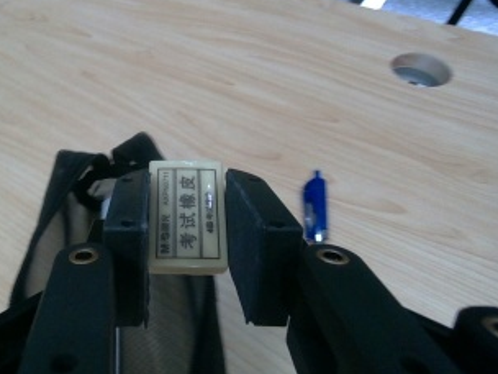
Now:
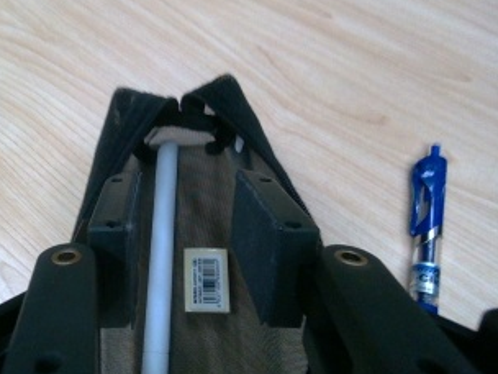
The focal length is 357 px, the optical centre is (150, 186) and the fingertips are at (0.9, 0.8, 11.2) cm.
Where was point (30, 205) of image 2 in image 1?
out of view
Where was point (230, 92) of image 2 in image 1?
[145, 145]
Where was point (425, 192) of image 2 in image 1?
[313, 207]
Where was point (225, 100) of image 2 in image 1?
[142, 152]
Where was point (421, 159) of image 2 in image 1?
[308, 182]
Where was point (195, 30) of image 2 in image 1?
[128, 104]
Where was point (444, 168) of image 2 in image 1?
[324, 186]
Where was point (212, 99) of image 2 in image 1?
[131, 152]
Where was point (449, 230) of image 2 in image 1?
[335, 233]
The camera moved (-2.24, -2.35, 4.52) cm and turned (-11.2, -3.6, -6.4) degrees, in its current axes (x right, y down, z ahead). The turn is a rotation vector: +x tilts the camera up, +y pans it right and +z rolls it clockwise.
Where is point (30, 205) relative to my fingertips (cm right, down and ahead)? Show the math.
Match in image 1: out of view, so can't triangulate
Depth by eye ≈ 22.0 cm
Right of the camera = (x - centre x) × depth / focal length = (30 - 150) × 22.0 / 357 = -7.4 cm
Down from the camera = (y - centre y) × depth / focal length = (205 - 186) × 22.0 / 357 = 1.2 cm
Offset = (right, down, depth) - fingertips = (-7.4, 1.2, 22.0) - (0.9, 0.8, 11.2) = (-8.3, 0.4, 10.8) cm
If I closed now, would that point be between the fingertips? no
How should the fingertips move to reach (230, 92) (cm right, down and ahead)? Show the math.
Match in image 1: (145, 145)
Lens distortion: small
Corrected for the turn = (145, 145) rotated by (11.2, 3.6, 6.4) degrees = (177, 73)
Shift in x = 177 - 230 = -53 px
Pixels from centre = 177 - 150 = 27 px
Depth = (focal length × move right - pixels from centre × move ahead) / shift = (357 × (-2.24) - 27 × 4.52) / (-53) = (-799.68 - 122.04) / (-53) = -921.72 / (-53) = 17.4 cm
Right of the camera = (x - centre x) × depth / focal length = (230 - 150) × 17.4 / 357 = 3.9 cm
Down from the camera = (y - centre y) × depth / focal length = (92 - 186) × 17.4 / 357 = -4.6 cm
Offset = (right, down, depth) - fingertips = (3.9, -4.6, 17.4) - (0.9, 0.8, 11.2) = (3.0, -5.4, 6.2) cm
If I closed now, would that point be between the fingertips? no
